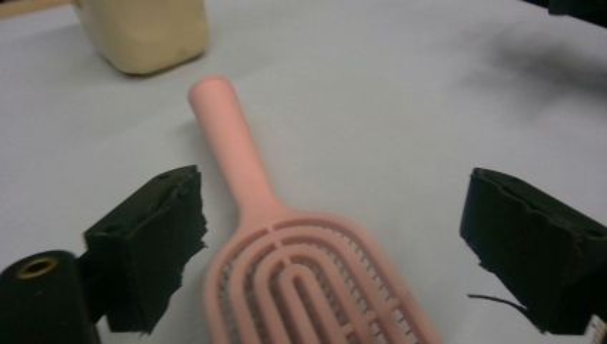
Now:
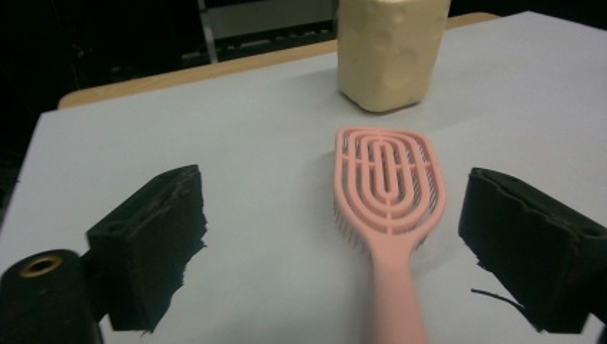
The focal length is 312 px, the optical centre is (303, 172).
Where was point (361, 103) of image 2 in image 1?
[116, 65]
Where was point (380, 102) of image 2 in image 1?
[135, 62]
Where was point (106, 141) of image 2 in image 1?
out of view
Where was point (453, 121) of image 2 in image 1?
[239, 75]
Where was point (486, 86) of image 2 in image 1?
[285, 28]
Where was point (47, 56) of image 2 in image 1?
out of view
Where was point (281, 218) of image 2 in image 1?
out of view
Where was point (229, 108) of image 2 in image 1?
out of view
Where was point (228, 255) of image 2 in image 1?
out of view
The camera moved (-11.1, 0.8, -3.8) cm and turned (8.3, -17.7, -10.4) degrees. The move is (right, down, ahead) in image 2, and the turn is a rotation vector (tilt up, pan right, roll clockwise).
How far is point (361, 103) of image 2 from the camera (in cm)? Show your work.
In image 1: (116, 65)
Lens distortion: small
Corrected for the turn = (116, 65) rotated by (-8.3, 17.7, 10.4) degrees = (248, 103)
Disparity in x = 248 - 361 = -113 px
Pixels from centre = 248 - 303 = -55 px
Depth = (focal length · move right - pixels from centre · move ahead) / disparity = (312 · (-11.1) - (-55) · (-3.8)) / (-113) = (-3463.2 - 209) / (-113) = -3672.2 / (-113) = 32.5 cm
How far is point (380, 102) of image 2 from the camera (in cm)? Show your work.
In image 1: (135, 62)
Lens distortion: small
Corrected for the turn = (135, 62) rotated by (-8.3, 17.7, 10.4) degrees = (264, 102)
Disparity in x = 264 - 380 = -116 px
Pixels from centre = 264 - 303 = -39 px
Depth = (focal length · move right - pixels from centre · move ahead) / disparity = (312 · (-11.1) - (-39) · (-3.8)) / (-116) = (-3463.2 - 148.2) / (-116) = -3611.4 / (-116) = 31.1 cm
